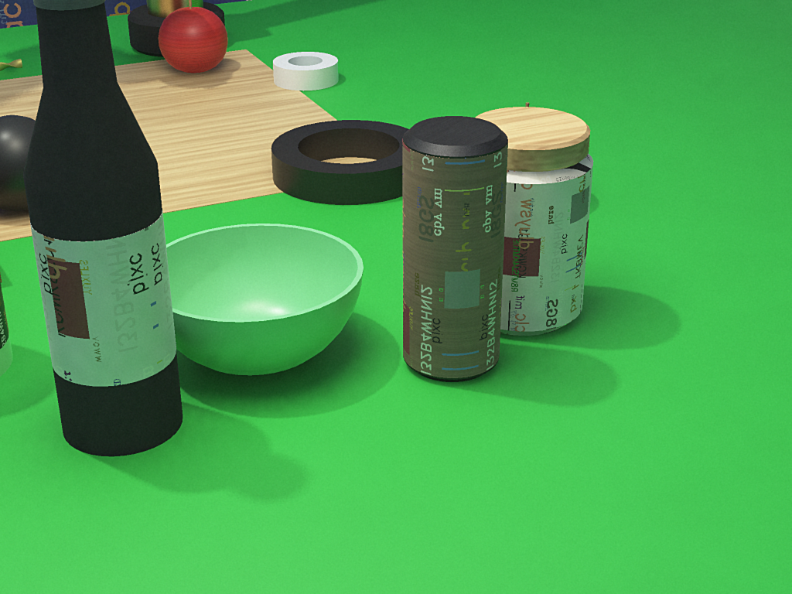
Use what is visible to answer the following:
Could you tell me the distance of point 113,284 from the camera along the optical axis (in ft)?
1.800

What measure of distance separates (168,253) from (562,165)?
225 mm

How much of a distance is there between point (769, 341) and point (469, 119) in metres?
0.219

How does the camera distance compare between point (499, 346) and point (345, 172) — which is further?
point (345, 172)

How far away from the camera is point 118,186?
20.91 inches

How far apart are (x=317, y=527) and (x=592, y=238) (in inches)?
13.82

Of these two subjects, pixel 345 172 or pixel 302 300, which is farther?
pixel 345 172

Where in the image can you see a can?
(453,246)

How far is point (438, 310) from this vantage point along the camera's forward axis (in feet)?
2.057

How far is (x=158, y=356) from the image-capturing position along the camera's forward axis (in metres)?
0.580

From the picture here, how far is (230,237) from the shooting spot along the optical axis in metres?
0.708

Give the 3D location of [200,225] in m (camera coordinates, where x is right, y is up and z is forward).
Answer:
(-0.135, 0.049, 0.836)

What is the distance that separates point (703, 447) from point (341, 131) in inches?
17.47

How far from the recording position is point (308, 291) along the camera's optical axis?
70.5 cm

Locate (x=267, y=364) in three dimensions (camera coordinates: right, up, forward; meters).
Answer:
(-0.067, -0.035, 0.629)

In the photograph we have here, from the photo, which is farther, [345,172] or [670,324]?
[345,172]

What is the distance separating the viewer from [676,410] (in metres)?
0.625

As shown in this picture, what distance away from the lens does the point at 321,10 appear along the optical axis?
1366 mm
